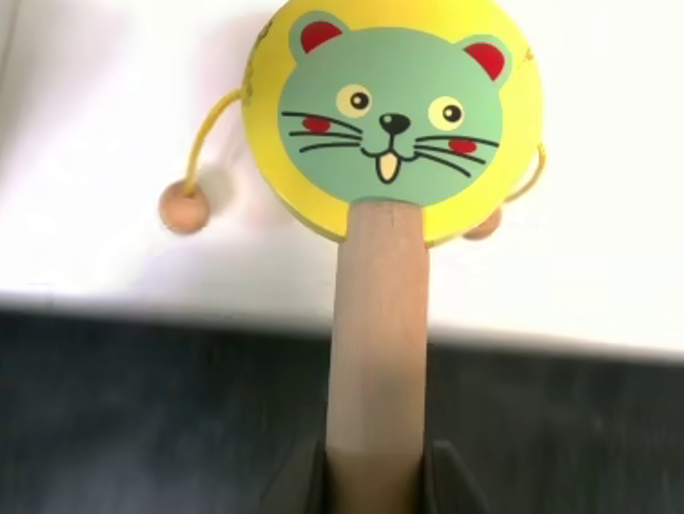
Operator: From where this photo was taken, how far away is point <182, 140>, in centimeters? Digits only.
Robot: 15.0
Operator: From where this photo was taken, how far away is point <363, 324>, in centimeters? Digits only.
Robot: 9.6
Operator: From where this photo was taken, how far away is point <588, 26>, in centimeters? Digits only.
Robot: 18.1
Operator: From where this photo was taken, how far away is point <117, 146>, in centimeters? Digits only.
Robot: 14.4
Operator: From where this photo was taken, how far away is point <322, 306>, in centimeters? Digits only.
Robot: 15.0
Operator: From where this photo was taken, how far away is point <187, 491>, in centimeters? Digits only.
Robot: 22.0
